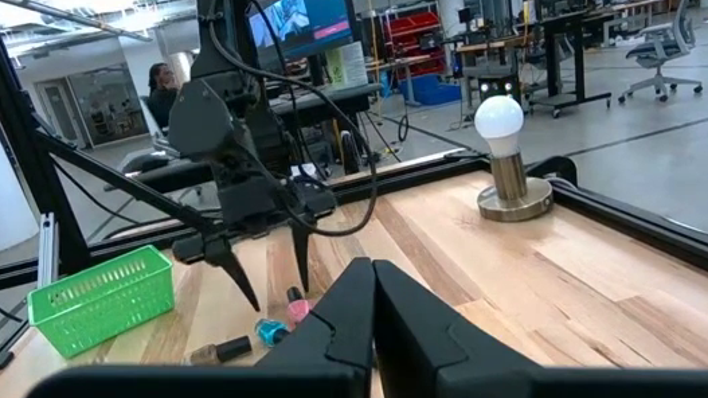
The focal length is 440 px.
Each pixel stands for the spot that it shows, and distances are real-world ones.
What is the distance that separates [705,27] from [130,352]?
241.18 inches

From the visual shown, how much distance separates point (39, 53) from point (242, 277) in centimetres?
503.5

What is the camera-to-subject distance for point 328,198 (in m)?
0.476

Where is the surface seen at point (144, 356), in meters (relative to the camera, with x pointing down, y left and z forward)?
(0.164, 0.217, 0.436)

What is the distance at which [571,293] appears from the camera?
1.342 ft

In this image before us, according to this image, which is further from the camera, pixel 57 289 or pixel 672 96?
pixel 672 96

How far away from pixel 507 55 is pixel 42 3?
480.2 centimetres

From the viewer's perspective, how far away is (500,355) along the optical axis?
6.0 cm

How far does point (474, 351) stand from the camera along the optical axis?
2.41 inches

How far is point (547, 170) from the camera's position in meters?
0.658

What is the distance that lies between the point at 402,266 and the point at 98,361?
348mm

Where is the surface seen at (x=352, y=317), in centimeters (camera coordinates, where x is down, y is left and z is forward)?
(1.9, 0.0, 7.1)

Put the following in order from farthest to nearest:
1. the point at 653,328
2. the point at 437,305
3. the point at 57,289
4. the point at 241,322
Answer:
the point at 57,289 → the point at 241,322 → the point at 653,328 → the point at 437,305

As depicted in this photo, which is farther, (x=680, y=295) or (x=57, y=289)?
(x=57, y=289)

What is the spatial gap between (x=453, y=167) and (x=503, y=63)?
14.740 ft

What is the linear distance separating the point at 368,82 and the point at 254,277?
2.814 ft

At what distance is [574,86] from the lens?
482.7 cm

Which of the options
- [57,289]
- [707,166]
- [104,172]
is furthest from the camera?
[707,166]

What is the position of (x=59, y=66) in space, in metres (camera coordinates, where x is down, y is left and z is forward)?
(-1.351, 3.002, 4.248)

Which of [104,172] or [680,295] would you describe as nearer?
[680,295]

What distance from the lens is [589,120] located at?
406.7 cm

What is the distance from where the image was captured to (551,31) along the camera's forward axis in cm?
430.1

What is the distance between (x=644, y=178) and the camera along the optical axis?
8.922ft
